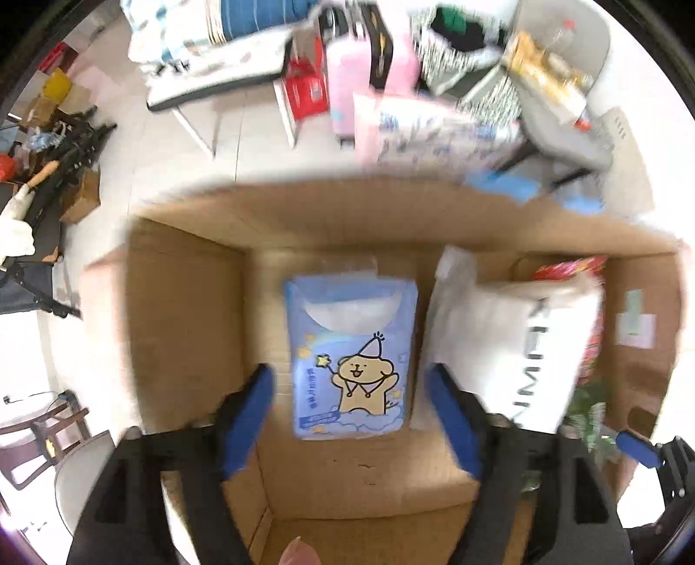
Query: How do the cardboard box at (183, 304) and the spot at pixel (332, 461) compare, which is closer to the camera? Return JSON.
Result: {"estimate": "cardboard box at (183, 304)"}
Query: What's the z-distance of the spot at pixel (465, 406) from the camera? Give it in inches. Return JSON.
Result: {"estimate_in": 3.2}
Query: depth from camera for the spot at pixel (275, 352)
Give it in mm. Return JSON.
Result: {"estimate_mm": 182}
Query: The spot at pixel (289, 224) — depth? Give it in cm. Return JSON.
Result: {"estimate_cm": 12.7}
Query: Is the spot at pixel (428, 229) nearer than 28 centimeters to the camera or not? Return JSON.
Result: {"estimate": true}
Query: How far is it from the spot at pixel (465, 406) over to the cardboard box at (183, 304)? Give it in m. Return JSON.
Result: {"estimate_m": 0.140}
